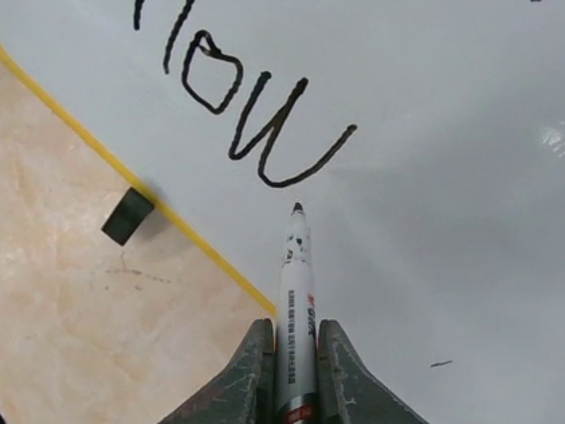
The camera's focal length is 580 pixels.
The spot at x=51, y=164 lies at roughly 29.7cm from the camera.
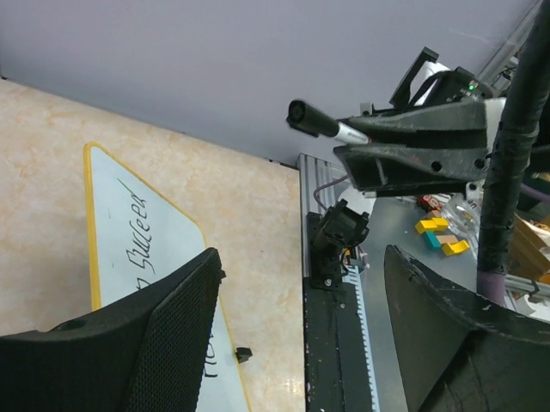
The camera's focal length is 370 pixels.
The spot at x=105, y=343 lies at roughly 6.4cm from the camera.
